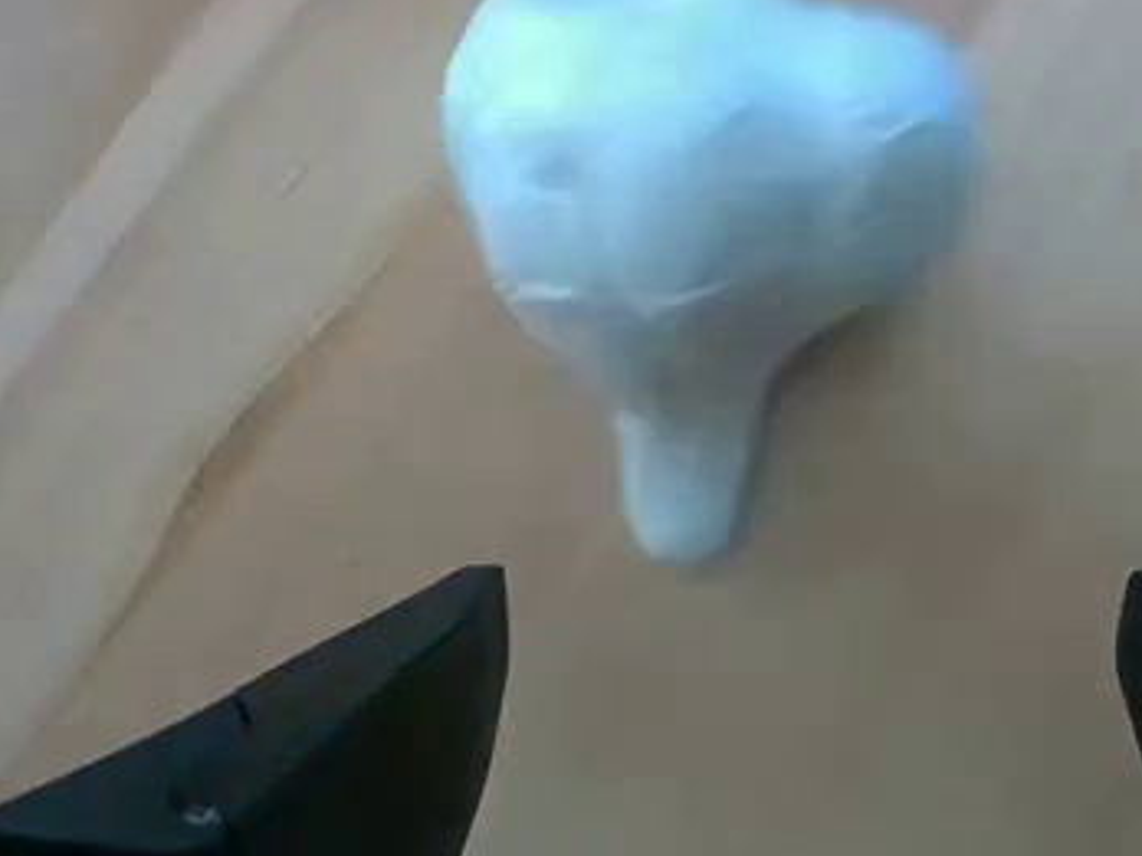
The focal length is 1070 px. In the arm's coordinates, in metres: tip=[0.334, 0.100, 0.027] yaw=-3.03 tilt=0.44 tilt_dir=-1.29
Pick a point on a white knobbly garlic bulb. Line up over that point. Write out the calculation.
White knobbly garlic bulb: pixel (707, 162)
Where the gripper would land: (782, 594)
Gap right in the image ≈ -0.006 m
Gap up in the image ≈ 0.042 m
Image right, in the arm's axes = (cos(yaw), sin(yaw)) = (cos(-3.03), sin(-3.03)) = (-0.994, -0.111)
Image up, in the arm's axes = (-sin(yaw), cos(yaw)) = (0.111, -0.994)
Move = gap right · image right + gap up · image up = -0.006 · (-0.994, -0.111) + 0.042 · (0.111, -0.994) = (0.011, -0.041) m
New position = tip + move = (0.334, 0.100) + (0.011, -0.041) = (0.345, 0.059) m
Length of the move = √(0.011² + (-0.041)²) = 0.042 m
Lined up to begin with (within 0.02 m)? 0.042 ≥ 0.02, so no
